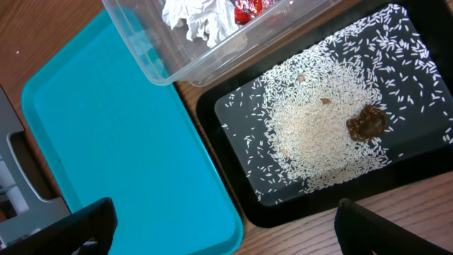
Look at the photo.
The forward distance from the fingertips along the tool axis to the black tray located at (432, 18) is 0.193 m.
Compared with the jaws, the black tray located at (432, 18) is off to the right.
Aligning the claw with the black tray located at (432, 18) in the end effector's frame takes 0.215 m right and 0.075 m up.
